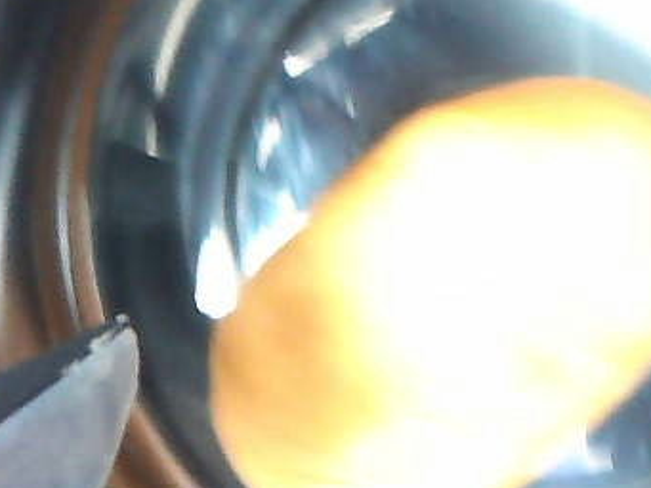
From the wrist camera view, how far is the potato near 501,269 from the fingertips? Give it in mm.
18 mm.
